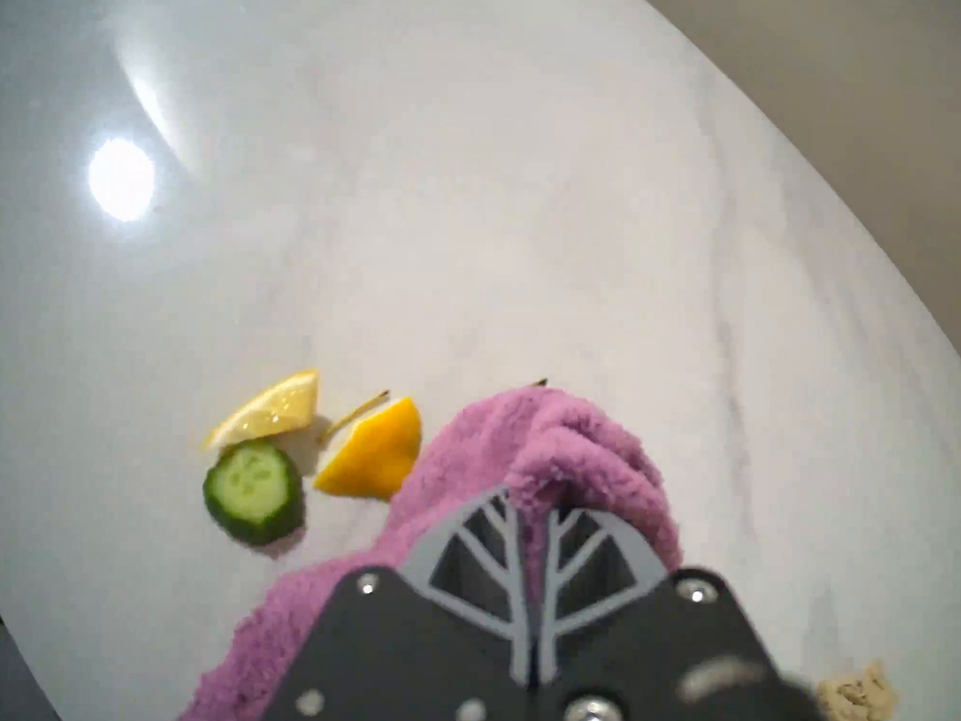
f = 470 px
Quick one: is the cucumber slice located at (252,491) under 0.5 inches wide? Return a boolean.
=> false
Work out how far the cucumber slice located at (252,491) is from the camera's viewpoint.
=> 4.7 inches
